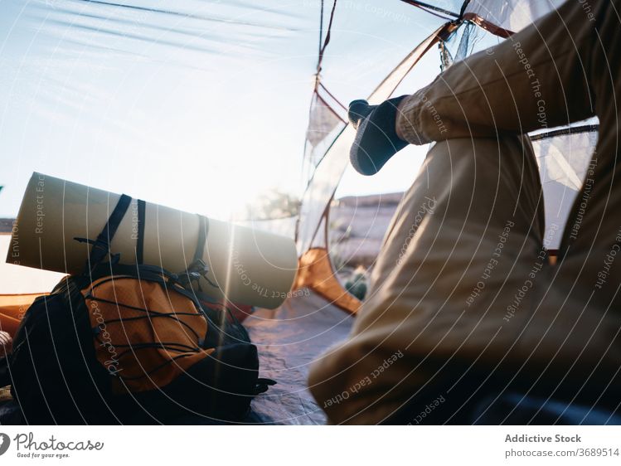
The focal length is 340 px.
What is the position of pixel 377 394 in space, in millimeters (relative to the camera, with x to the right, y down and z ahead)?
(51, 122, 261)

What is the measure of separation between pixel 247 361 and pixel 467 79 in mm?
510

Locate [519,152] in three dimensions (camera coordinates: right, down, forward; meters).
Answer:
(0.20, -0.08, 0.33)

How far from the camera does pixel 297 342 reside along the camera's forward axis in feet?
3.43

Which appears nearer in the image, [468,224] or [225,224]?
[468,224]

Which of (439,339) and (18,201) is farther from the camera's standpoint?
(18,201)

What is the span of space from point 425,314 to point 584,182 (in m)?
0.18

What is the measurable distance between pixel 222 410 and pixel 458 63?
56 centimetres

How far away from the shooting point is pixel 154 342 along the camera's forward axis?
1.72 feet

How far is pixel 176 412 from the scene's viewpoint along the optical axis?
0.50m

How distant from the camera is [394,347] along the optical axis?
0.25 meters

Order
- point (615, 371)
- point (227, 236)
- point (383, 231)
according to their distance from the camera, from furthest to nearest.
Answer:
point (383, 231), point (227, 236), point (615, 371)

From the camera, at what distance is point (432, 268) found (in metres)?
0.27

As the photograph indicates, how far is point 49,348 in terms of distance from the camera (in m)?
0.48

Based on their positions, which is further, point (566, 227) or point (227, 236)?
point (227, 236)

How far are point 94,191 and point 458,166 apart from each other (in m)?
0.70

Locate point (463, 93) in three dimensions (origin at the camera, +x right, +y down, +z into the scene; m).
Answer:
(0.14, -0.12, 0.31)

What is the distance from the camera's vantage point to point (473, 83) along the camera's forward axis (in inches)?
12.1

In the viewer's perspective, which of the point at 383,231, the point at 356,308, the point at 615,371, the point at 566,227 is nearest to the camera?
the point at 615,371

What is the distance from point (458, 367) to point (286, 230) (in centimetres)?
158

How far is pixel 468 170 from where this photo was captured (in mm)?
301

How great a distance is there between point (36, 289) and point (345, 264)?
1.72 meters

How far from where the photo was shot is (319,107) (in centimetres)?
156
